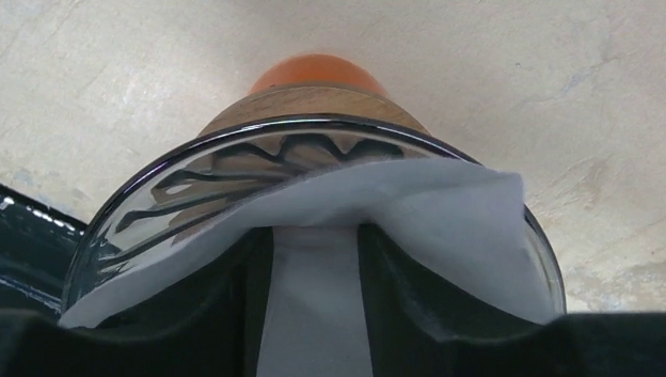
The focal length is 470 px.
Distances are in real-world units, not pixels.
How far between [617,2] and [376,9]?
136 millimetres

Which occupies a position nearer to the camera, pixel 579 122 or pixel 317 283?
pixel 317 283

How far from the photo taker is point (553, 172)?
30.0 cm

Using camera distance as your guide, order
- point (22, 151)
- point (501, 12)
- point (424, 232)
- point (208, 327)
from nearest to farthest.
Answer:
point (208, 327)
point (424, 232)
point (501, 12)
point (22, 151)

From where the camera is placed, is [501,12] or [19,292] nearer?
[501,12]

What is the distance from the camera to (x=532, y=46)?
271mm

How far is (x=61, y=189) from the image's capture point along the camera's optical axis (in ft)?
0.971

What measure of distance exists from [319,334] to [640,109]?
0.828 ft

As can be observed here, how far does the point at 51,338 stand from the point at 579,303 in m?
0.368

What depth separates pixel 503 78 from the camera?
0.277 metres

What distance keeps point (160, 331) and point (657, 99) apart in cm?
32.0

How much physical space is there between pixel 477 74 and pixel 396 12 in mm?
61

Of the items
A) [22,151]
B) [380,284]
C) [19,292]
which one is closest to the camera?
[380,284]

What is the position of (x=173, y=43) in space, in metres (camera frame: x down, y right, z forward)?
(-0.084, -0.093, 0.264)

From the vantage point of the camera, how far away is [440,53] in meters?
0.271

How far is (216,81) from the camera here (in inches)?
10.74

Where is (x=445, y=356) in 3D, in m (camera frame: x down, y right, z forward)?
(0.023, 0.015, 0.063)

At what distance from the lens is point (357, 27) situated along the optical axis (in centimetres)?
26.4

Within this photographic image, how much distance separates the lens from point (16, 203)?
0.296 metres

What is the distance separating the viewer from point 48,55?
10.41 inches

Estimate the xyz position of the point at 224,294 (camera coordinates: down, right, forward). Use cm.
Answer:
(2.2, -2.2, 9.5)

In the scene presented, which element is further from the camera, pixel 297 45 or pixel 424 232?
pixel 297 45

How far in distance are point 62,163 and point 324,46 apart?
7.19 inches
